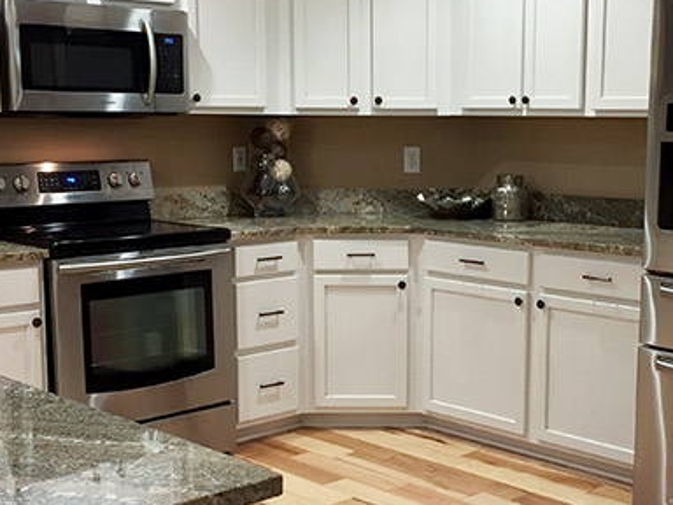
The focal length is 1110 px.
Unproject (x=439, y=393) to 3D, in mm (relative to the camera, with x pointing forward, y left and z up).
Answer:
(4511, -421, -579)

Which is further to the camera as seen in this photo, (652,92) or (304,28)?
(304,28)

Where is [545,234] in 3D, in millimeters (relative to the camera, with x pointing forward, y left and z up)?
(4150, -792, 70)

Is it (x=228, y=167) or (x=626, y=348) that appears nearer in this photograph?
(x=626, y=348)

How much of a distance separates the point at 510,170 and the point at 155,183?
1.55 meters

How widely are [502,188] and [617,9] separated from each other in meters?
0.96

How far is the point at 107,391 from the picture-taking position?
3.89 m

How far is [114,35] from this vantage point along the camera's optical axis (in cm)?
411

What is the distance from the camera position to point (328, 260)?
14.8ft

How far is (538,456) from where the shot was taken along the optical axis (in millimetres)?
4231

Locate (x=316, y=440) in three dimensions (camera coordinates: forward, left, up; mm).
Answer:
(4497, 81, -767)

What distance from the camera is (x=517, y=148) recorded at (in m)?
4.86

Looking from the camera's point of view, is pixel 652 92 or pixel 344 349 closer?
pixel 652 92

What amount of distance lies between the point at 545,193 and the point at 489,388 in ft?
3.09

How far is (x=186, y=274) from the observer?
4.07 meters

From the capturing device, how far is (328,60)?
183 inches

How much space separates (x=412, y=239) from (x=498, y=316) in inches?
19.8

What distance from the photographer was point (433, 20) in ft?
15.1

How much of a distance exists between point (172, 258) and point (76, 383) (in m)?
0.55

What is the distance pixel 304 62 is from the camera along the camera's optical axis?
4.65 metres

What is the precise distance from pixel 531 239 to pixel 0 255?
1.84m
